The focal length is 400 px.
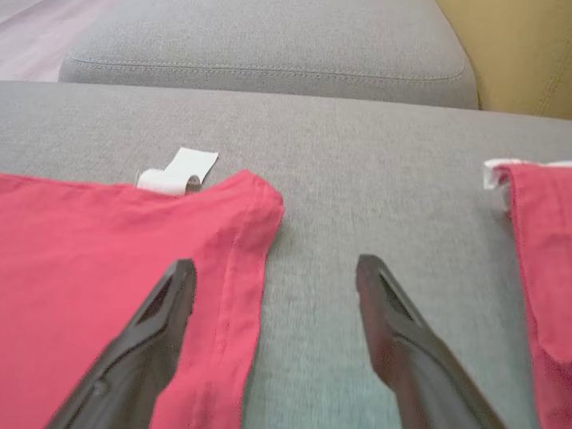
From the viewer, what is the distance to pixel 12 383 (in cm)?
13.1

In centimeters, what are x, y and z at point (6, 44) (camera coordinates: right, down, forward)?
(-105.2, -64.2, 146.2)

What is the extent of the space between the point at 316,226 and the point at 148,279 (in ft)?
0.279

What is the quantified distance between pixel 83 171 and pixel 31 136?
0.221 ft

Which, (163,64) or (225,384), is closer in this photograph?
(225,384)

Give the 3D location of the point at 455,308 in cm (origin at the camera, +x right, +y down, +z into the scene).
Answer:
(7.2, 4.0, 16.9)

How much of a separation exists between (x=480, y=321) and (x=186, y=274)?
5.05 inches

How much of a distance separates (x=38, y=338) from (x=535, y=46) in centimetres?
51.6

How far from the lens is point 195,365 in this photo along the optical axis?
13.6 cm

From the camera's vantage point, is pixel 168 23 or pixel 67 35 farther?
pixel 67 35

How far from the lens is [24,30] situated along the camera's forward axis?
1.583 meters

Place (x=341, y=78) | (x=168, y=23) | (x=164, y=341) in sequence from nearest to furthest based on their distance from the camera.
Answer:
(x=164, y=341), (x=341, y=78), (x=168, y=23)

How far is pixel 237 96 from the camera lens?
1.090 feet

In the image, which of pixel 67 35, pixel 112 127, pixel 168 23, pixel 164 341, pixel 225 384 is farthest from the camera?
pixel 67 35

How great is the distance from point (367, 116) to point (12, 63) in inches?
59.44

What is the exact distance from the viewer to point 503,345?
6.20 inches

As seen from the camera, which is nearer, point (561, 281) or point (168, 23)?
point (561, 281)

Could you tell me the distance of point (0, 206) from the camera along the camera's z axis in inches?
7.68

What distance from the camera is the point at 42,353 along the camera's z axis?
0.458ft

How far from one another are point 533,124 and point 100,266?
333 millimetres

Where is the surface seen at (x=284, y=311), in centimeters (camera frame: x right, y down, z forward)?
(-0.1, 4.0, 16.3)

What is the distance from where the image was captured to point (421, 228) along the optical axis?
8.06 inches

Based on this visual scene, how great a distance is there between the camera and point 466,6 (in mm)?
626
